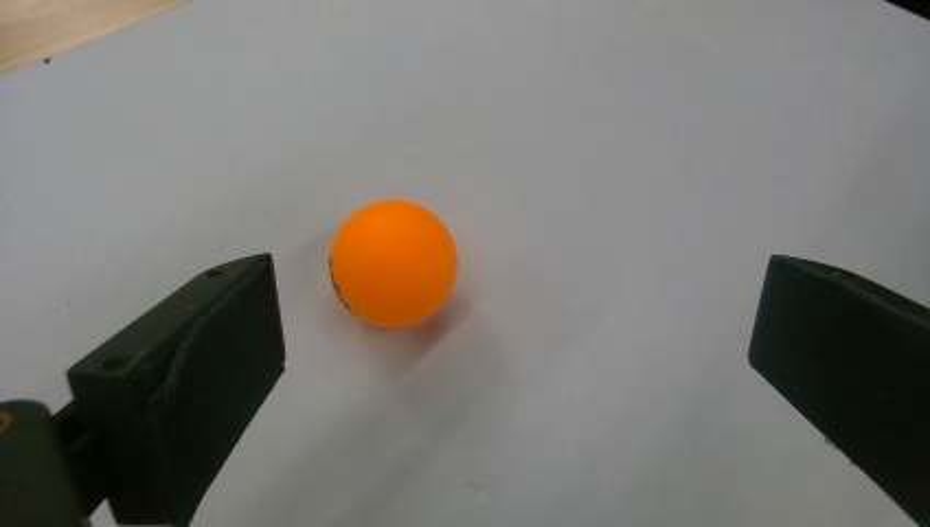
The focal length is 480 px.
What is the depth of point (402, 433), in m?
0.149
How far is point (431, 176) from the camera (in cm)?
20.0
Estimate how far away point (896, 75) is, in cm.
26.8
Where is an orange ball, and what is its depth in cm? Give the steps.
Location: (393, 264)
Edge pixels: (393, 200), (393, 328)
Span in pixels = 328 - 200 = 128 px
Actual span ≈ 3.9 cm
Depth = focal length · actual span / span in pixels = 480 · 3.9 / 128 = 14.6 cm
